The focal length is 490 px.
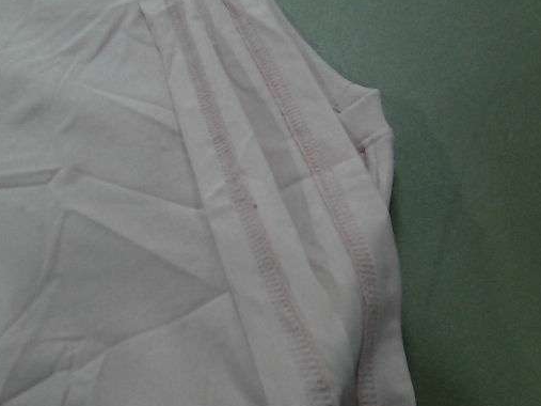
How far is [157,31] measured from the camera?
9.92 inches

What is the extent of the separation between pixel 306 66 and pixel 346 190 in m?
0.07

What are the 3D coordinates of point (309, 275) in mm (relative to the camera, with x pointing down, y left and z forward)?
(28, -15, 193)

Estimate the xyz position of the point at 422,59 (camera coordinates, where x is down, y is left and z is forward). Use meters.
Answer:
(-0.066, -0.069, 0.228)

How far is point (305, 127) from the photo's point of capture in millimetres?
224

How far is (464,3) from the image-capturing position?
0.765 ft

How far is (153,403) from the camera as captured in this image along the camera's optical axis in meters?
0.20

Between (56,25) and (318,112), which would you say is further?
(56,25)

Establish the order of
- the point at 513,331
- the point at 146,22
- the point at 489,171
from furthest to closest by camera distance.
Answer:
the point at 146,22, the point at 489,171, the point at 513,331

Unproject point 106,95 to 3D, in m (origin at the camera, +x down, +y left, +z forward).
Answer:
(-0.053, 0.081, 0.245)

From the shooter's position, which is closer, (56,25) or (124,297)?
(124,297)

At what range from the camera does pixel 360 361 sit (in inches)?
7.24

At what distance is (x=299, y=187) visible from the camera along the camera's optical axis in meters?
0.21

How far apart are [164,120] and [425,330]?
14.9 cm

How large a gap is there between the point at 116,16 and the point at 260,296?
0.547ft

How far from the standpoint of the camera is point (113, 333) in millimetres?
210

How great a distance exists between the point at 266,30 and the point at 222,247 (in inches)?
4.30

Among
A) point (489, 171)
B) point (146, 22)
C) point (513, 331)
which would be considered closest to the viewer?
point (513, 331)

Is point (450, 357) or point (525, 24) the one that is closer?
point (450, 357)

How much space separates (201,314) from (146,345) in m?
0.03

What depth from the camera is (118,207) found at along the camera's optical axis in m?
0.23

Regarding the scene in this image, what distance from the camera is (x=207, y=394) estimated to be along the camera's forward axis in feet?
0.65

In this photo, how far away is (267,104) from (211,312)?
98 millimetres
